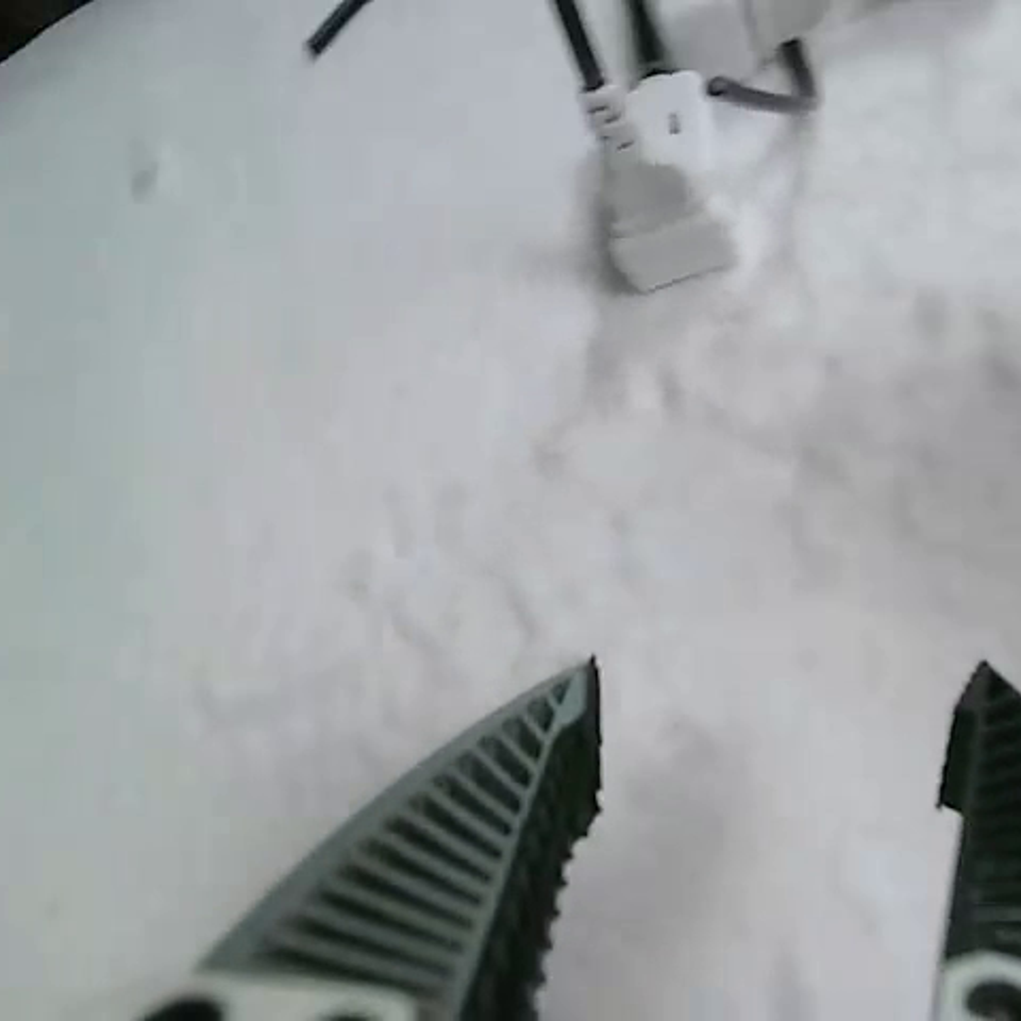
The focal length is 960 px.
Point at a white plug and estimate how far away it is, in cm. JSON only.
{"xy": [666, 224], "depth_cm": 22.7}
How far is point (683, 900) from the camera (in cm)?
19.3
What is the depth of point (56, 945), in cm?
24.4
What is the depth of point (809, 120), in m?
0.25
